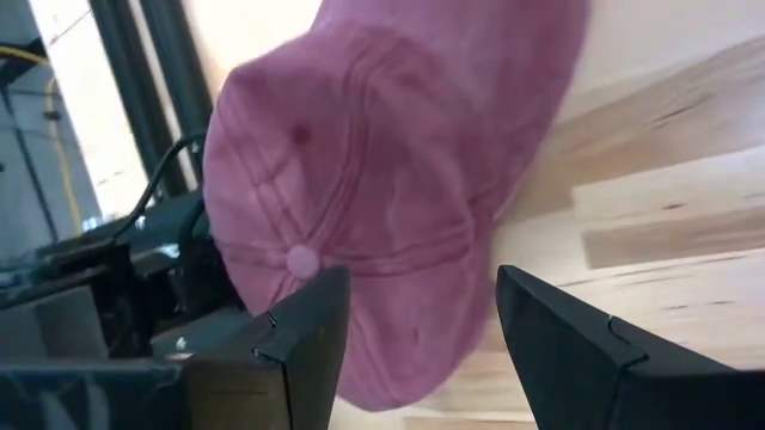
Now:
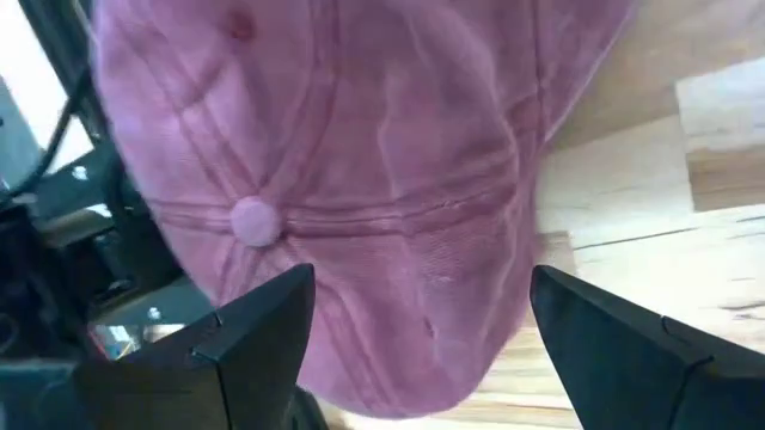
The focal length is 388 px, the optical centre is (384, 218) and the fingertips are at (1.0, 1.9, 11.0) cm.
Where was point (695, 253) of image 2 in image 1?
[591, 298]
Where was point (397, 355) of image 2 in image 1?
[393, 357]
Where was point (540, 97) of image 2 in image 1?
[489, 193]
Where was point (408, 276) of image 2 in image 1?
[402, 301]
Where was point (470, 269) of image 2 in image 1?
[443, 295]
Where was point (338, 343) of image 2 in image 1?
[353, 347]
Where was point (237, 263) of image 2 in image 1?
[286, 289]
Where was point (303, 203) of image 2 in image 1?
[333, 251]
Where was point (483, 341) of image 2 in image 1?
[451, 347]
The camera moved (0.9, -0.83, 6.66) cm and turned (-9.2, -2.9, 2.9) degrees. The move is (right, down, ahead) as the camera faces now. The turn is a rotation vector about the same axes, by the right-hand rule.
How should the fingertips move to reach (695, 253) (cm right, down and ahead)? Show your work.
In image 1: (591, 298)
Lens distortion: small
Corrected for the turn = (591, 298) rotated by (9.2, 2.9, -2.9) degrees = (615, 225)
Shift in x = 615 − 695 = -80 px
Pixels from centre = 615 − 384 = 231 px
Depth = (focal length × move right − pixels from centre × move ahead) ÷ shift = (388 × 0.9 − 231 × 6.66) ÷ (-80) = (349.2 − 1538.46) ÷ (-80) = -1189.26 ÷ (-80) = 14.9 cm
Right of the camera ≈ 12.1 cm
Down from the camera ≈ 1.4 cm
Offset = (right, down, depth) − fingertips = (12.1, 1.4, 14.9) − (1.0, 1.9, 11.0) = (11.1, -0.5, 3.9) cm
Between the fingers? no
